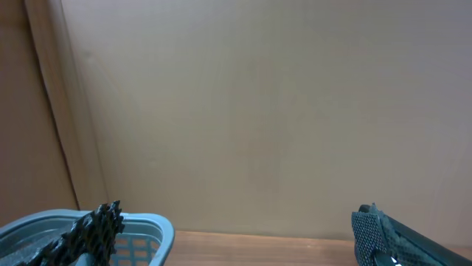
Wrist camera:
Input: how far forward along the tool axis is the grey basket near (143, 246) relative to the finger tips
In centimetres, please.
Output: about 22 centimetres
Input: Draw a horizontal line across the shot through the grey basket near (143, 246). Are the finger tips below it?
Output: no
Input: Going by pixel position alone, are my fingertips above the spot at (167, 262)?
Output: yes
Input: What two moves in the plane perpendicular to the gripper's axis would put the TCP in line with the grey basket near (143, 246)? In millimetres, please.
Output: 166 millimetres to the left, 295 millimetres down
